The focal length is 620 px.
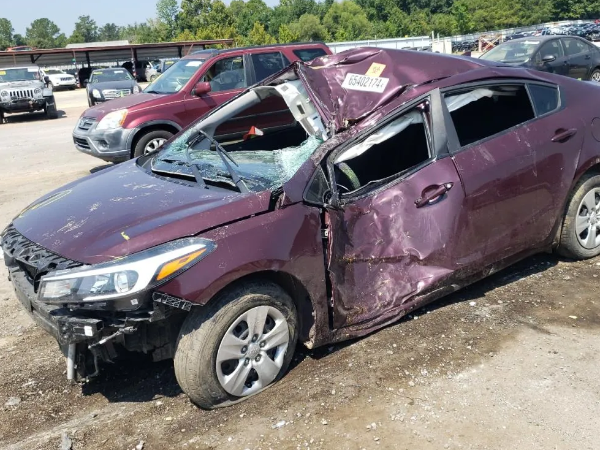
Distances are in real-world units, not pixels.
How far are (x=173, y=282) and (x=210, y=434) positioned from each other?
0.83 metres

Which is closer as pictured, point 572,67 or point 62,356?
point 62,356

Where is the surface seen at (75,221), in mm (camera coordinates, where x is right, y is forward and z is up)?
(-1308, 3620, 24)

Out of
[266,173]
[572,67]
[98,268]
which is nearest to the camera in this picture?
[98,268]

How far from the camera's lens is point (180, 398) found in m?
3.58

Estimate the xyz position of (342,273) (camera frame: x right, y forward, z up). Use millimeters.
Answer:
(253, 3676, -290)

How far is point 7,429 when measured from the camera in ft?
11.2

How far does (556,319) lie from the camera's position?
13.7 feet

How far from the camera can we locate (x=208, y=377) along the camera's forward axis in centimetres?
326

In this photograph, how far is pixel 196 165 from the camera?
4.13 metres

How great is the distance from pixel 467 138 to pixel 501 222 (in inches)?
24.4

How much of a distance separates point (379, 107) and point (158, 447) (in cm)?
239

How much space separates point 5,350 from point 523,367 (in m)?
3.44

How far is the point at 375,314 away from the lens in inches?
152

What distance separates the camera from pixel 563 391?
11.0ft

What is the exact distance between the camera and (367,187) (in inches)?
151

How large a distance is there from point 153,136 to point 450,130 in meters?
6.50

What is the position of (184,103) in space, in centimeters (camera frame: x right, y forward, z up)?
(-181, 967, 191)

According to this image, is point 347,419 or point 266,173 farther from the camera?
point 266,173

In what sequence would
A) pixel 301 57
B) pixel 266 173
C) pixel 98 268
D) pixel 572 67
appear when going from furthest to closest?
pixel 572 67, pixel 301 57, pixel 266 173, pixel 98 268

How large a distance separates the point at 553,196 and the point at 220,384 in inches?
110

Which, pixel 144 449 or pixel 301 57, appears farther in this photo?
pixel 301 57

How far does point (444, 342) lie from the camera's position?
155 inches
